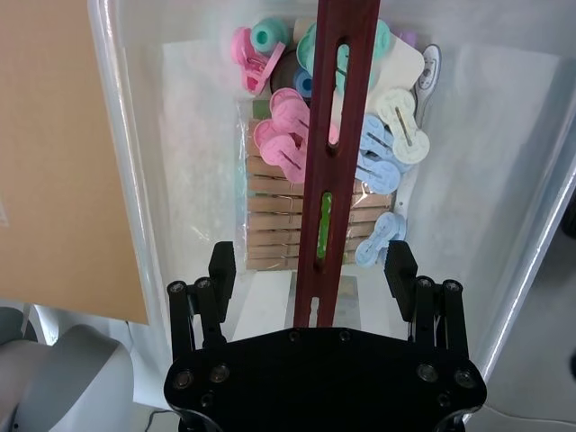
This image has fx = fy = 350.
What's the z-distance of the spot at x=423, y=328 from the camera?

Around 0.137 meters.

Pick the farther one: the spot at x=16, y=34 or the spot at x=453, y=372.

The spot at x=16, y=34.

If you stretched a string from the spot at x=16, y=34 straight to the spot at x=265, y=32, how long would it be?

Around 0.253 meters.

